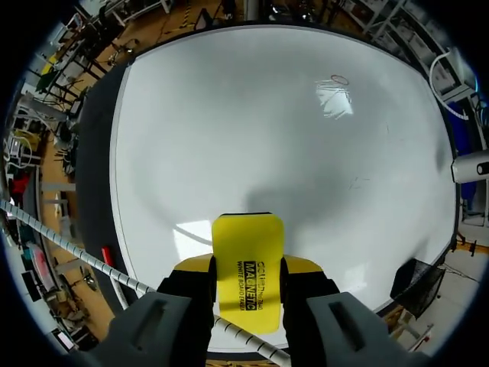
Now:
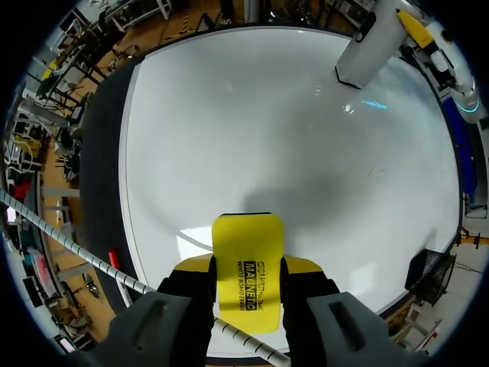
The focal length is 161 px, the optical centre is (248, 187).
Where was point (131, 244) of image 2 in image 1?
[121, 242]
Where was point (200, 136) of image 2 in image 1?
[183, 137]
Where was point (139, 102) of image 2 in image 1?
[128, 103]
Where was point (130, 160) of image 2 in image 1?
[119, 161]
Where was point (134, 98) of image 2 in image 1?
[123, 99]
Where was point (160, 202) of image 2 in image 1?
[147, 202]
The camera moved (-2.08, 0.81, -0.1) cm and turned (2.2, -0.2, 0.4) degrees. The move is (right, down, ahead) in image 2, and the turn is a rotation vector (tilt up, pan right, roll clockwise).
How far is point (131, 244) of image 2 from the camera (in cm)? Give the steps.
In image 1: (121, 242)
Lens distortion: too large to triangulate
Depth ≈ 17.3 cm
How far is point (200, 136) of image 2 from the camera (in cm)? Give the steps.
In image 1: (183, 137)
Lens distortion: too large to triangulate
Depth ≈ 18.0 cm
